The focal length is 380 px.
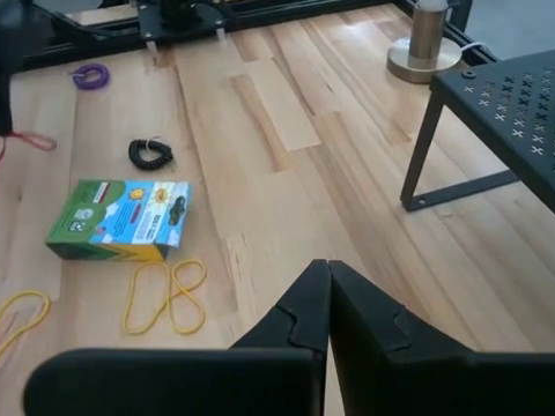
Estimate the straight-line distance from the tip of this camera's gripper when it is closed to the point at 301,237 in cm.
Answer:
23.1

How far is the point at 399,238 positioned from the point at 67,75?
0.514 m

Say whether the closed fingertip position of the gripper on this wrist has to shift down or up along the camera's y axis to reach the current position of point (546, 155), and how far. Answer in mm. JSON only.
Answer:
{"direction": "up", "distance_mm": 48}

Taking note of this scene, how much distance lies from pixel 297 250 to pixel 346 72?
29.7 cm

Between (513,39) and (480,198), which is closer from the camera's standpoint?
(480,198)

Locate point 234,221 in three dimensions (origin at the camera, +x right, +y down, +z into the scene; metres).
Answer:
(-0.040, 0.013, 0.357)

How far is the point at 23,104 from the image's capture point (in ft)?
1.673

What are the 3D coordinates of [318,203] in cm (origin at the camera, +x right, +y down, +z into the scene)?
(4.0, -0.4, 36.3)

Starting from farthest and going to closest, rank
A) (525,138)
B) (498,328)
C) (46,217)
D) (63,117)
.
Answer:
(63,117) → (46,217) → (498,328) → (525,138)

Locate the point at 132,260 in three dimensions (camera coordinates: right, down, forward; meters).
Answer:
(-0.126, 0.046, 0.333)

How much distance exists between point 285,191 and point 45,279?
8.91 inches

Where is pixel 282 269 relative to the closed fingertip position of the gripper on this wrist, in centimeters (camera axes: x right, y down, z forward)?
(-1.2, 3.3, 21.1)

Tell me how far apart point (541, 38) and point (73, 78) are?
263.6 cm

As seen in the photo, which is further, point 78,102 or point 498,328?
point 78,102

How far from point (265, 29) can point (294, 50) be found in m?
0.085

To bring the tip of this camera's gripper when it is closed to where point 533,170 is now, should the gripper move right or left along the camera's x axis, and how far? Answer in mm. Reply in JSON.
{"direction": "right", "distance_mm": 118}

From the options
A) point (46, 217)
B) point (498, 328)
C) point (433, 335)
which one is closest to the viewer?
point (433, 335)

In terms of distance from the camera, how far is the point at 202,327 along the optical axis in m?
0.291

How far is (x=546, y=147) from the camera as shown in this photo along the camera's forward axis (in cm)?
19.8

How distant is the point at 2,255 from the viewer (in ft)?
1.152

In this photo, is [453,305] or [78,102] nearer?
[453,305]

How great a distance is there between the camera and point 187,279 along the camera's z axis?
0.321 m

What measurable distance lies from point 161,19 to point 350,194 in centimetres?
44.3

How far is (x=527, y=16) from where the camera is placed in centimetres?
235.1

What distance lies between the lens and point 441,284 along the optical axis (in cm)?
29.7

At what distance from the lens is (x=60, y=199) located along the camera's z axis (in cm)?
39.3

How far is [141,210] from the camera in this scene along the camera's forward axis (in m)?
0.338
